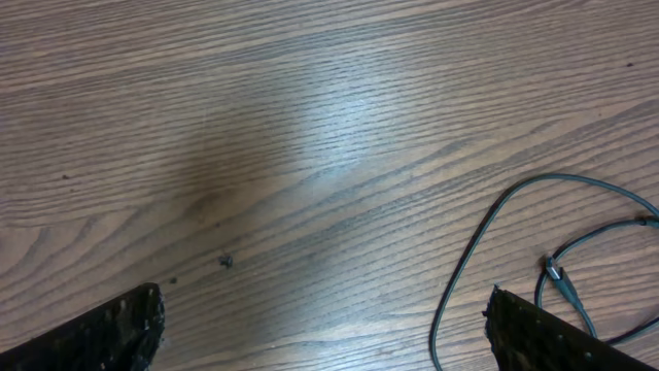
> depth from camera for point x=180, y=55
It's about 22.3 cm away.
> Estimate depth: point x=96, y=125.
22.3 cm, roughly.
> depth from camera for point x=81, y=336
Depth: 6.5 cm.
